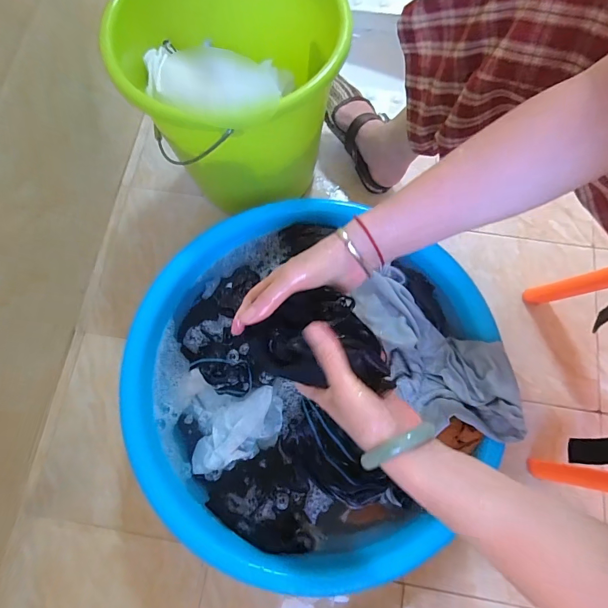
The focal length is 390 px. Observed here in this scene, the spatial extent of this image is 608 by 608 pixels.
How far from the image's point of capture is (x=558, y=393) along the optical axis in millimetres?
662

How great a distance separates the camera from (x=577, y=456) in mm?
491

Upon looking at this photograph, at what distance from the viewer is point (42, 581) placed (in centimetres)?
60.8

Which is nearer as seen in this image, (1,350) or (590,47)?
(590,47)

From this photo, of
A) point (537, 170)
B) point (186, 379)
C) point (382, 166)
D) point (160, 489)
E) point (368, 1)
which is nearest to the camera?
point (537, 170)

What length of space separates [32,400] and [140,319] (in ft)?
0.738

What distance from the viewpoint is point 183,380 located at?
21.88 inches

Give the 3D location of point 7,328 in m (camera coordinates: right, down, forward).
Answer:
(-0.437, 0.036, 0.580)

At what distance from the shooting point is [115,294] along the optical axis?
0.731 m

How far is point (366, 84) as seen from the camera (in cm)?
100.9

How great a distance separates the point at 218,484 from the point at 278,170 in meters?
0.468

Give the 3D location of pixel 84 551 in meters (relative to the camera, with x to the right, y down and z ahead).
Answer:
(-0.347, 0.391, 0.623)

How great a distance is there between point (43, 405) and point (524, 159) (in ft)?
2.306

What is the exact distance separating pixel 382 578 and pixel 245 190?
57.4 cm

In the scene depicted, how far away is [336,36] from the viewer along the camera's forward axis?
0.621 meters

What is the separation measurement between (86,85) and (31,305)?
377 mm

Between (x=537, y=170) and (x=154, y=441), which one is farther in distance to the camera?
(x=154, y=441)

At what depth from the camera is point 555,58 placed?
0.363m

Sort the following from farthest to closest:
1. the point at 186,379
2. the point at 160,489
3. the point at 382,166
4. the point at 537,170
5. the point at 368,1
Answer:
the point at 368,1 > the point at 382,166 > the point at 186,379 > the point at 160,489 > the point at 537,170

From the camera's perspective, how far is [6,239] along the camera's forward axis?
0.556 m

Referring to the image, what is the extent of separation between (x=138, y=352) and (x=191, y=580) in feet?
1.237

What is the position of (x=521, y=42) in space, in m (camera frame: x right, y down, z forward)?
(0.204, -0.246, 0.371)

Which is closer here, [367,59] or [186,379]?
[186,379]
